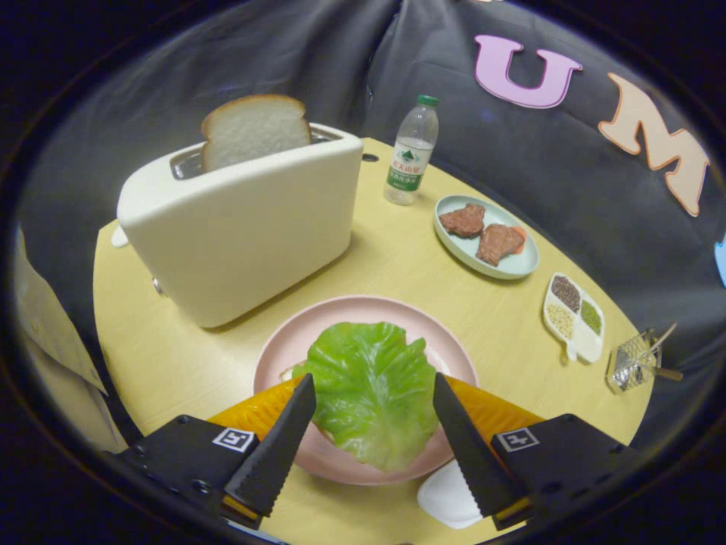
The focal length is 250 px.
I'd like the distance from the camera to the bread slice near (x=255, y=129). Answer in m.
0.150 meters
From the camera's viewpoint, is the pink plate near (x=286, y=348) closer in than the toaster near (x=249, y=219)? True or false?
false
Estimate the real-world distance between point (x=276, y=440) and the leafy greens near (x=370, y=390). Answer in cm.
8.2 centimeters
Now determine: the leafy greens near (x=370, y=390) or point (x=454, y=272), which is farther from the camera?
point (x=454, y=272)
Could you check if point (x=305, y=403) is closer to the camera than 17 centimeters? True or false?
true
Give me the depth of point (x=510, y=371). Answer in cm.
24.3 centimeters
